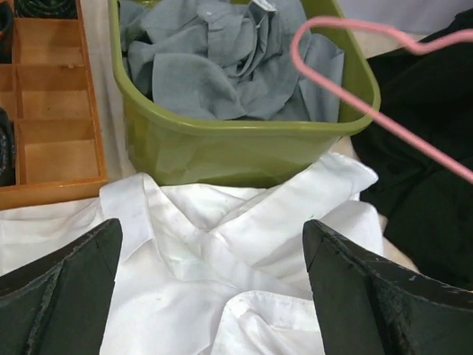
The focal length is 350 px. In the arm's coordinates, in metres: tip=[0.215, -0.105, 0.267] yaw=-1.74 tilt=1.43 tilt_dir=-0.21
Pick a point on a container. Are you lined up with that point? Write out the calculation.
Container: pixel (179, 149)
Where the gripper would land if lowered straight down: (160, 316)
Error right in the image ~ 0.000 m
Error up in the image ~ 0.139 m
Image right, in the arm's axes = (cos(yaw), sin(yaw)) = (cos(-1.74), sin(-1.74)) = (-0.168, -0.986)
Image up, in the arm's axes = (-sin(yaw), cos(yaw)) = (0.986, -0.168)
Move = error right * image right + error up * image up = 0.000 * (-0.168, -0.986) + 0.139 * (0.986, -0.168) = (0.137, -0.023) m
Target = tip + move = (0.215, -0.105) + (0.137, -0.023) = (0.352, -0.128) m
Distance to move = sqrt(0.137**2 + (-0.023)**2) = 0.139 m
Lined up (within 0.02 m)? 0.139 >= 0.02, so no
